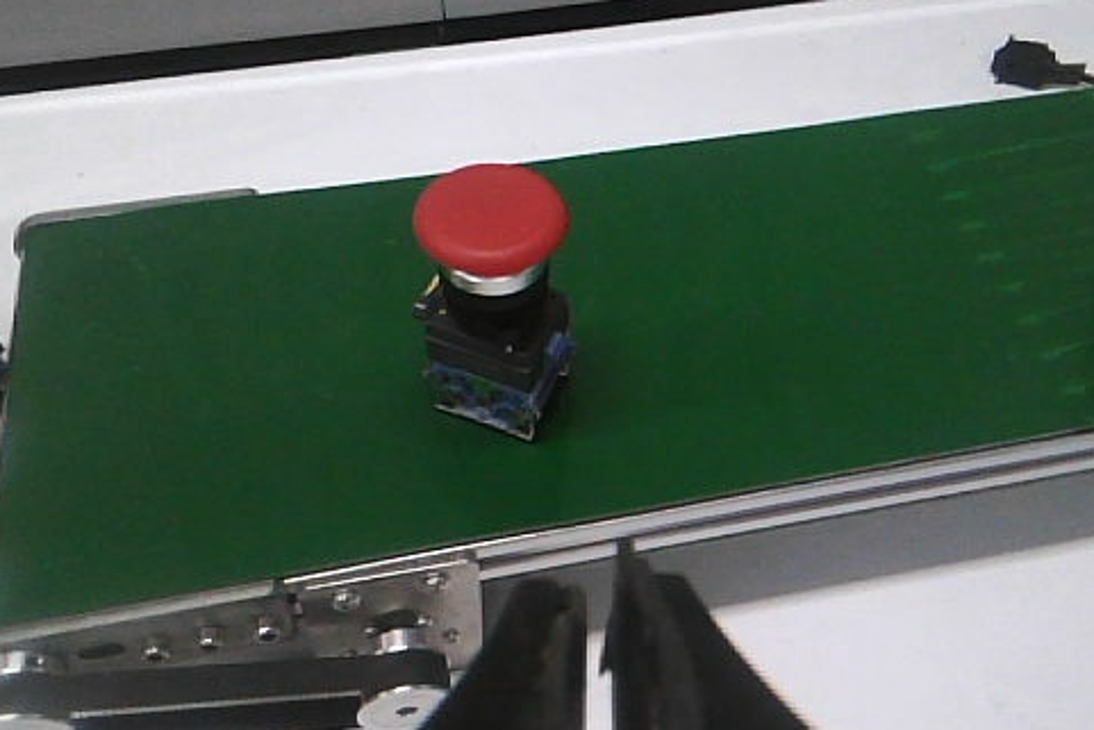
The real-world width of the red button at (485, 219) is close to 38 mm.
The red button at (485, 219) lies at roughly 275 mm from the camera.
